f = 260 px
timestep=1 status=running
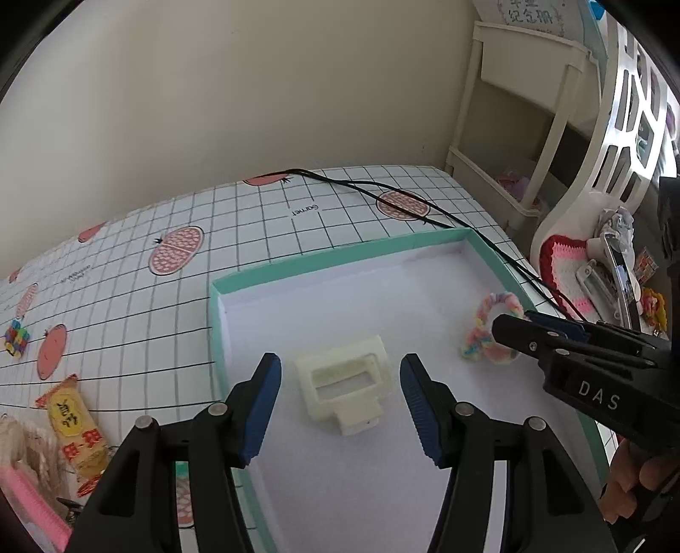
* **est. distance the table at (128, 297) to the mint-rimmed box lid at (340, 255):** 20.8cm
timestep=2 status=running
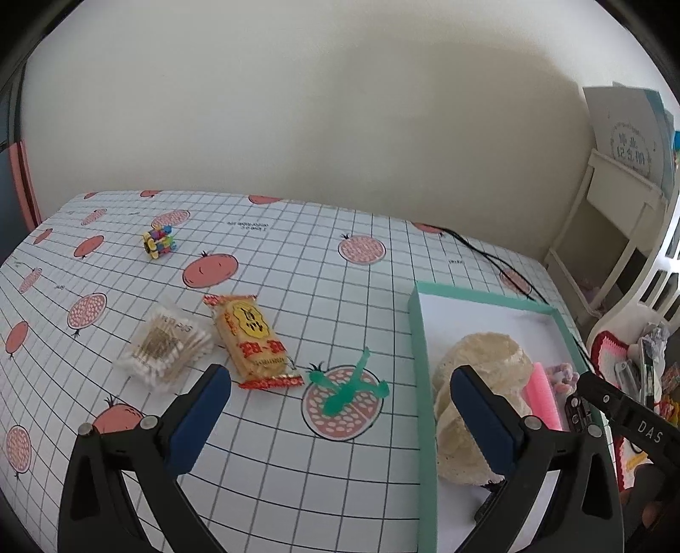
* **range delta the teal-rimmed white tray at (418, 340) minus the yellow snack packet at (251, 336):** 3.4cm
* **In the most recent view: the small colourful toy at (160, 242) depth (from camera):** 28.1cm
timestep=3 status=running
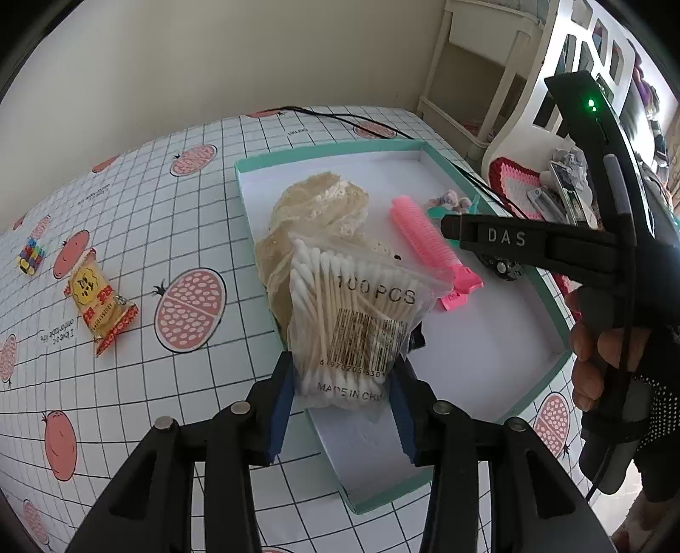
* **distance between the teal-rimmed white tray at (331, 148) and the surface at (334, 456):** 27.9cm
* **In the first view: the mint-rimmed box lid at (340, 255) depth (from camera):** 19.9cm
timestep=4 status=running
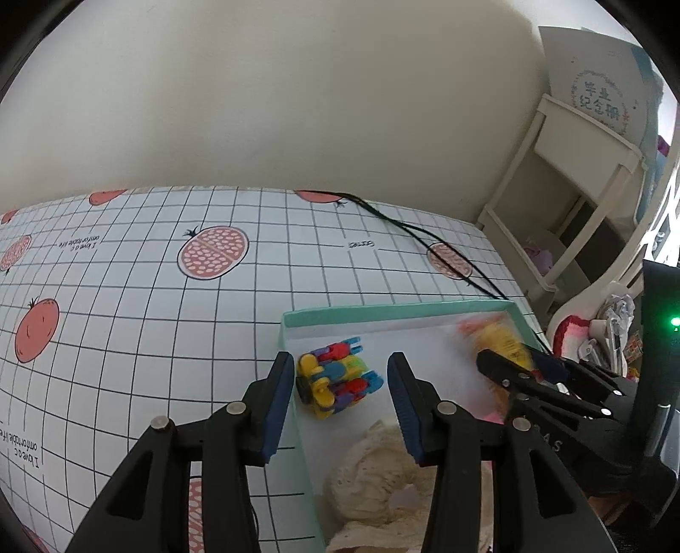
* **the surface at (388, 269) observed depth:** 25.2cm
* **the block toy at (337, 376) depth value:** 12.9cm
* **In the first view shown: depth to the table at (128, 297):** 19.2cm
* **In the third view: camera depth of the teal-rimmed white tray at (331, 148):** 25.0cm
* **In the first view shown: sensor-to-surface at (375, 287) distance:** 20.7cm
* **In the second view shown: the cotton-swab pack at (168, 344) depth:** 17.9cm
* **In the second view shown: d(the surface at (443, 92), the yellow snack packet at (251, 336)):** 48.2cm
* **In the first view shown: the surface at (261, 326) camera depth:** 18.1cm
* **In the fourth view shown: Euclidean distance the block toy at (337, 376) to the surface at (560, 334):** 31.8cm
